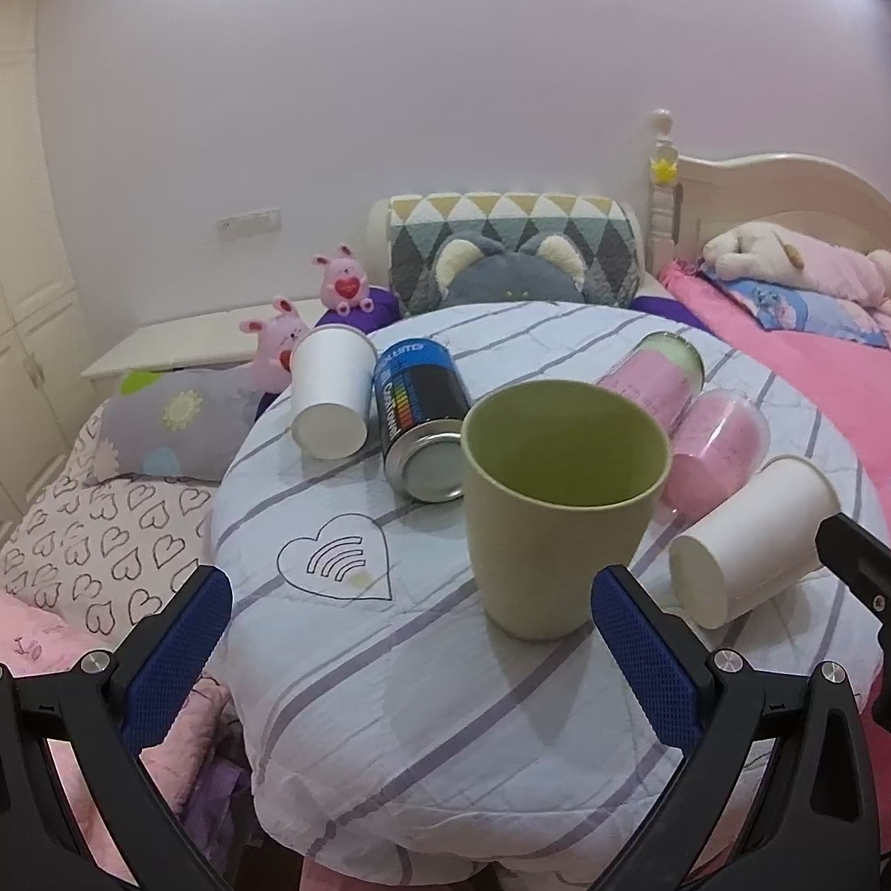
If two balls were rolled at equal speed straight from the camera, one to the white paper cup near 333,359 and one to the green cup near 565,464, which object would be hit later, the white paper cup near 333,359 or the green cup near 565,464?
The white paper cup
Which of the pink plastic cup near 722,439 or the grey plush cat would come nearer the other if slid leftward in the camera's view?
The pink plastic cup
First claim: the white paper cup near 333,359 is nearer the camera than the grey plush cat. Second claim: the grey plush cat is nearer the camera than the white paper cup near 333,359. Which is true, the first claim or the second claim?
The first claim
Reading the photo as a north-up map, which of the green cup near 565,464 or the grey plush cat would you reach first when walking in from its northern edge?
The grey plush cat
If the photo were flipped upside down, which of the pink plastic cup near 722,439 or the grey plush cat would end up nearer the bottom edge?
The grey plush cat
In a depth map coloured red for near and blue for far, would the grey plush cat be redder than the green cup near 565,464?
No
